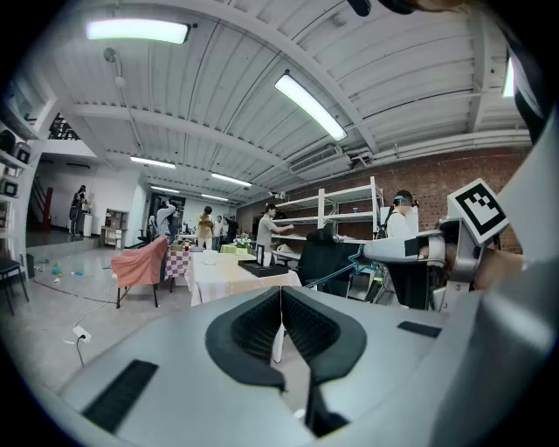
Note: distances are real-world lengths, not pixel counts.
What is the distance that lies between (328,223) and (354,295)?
148.8 cm

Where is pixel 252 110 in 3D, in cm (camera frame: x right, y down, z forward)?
(-41.6, -176.7, 167.1)

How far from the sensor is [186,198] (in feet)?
15.754

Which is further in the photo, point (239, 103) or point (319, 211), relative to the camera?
point (319, 211)

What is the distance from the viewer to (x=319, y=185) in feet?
10.836

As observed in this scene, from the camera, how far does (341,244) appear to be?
1.269 m

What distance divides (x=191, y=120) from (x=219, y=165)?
173.9 cm

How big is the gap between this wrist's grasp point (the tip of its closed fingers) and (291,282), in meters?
0.757

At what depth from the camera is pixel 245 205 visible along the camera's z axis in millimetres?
6372

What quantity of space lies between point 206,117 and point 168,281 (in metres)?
2.965

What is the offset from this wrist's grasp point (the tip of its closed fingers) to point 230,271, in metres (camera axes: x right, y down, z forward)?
(-0.303, 0.235, 0.627)

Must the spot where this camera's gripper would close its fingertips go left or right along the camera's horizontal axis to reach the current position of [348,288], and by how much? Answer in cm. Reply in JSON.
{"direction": "right", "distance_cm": 78.3}

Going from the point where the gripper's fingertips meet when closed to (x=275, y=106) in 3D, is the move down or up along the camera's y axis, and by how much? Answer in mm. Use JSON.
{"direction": "up", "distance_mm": 1801}

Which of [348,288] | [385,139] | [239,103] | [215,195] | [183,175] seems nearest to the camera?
[348,288]

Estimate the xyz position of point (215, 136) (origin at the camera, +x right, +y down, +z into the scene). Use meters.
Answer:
(-1.193, -1.612, 2.052)

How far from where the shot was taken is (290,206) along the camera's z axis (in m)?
3.512

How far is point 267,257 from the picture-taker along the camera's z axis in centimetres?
91.5

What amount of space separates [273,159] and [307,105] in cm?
176.4

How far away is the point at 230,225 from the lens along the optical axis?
460.0 centimetres

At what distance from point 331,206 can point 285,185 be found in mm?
2217

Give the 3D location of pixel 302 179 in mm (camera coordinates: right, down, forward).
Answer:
(711, -1345, 3901)

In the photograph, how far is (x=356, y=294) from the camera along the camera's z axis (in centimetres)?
173.0

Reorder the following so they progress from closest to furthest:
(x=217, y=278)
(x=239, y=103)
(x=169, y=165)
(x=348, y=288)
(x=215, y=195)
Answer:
(x=217, y=278) < (x=348, y=288) < (x=239, y=103) < (x=169, y=165) < (x=215, y=195)

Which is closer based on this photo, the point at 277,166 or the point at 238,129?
the point at 238,129

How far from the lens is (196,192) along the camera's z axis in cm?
490.7

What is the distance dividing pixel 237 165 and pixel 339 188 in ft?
9.061

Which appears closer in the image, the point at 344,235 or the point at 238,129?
the point at 238,129
